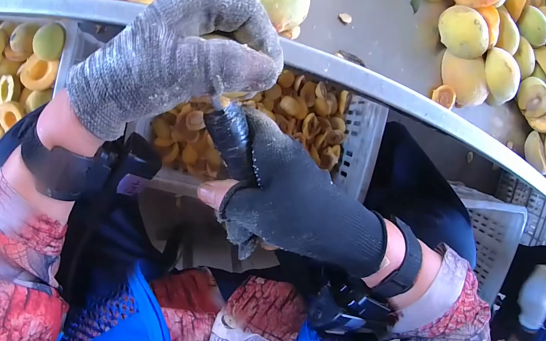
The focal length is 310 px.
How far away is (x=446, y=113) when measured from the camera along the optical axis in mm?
255

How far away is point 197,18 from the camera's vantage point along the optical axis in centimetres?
13.4

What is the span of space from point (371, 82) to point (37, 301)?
0.31 m

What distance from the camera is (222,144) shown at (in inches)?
7.21

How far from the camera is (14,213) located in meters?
0.14

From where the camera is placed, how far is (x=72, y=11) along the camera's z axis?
0.18 metres

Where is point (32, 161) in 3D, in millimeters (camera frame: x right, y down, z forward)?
(-141, -5, 139)

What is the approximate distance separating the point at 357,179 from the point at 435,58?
222mm

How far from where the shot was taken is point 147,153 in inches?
8.04

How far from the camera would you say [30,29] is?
1.025 ft

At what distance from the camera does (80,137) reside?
142 millimetres

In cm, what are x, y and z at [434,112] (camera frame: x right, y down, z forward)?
(15.4, -5.2, 25.2)

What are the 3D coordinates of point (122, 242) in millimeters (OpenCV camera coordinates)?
(-157, 79, 290)

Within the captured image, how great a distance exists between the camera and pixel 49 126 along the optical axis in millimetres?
134
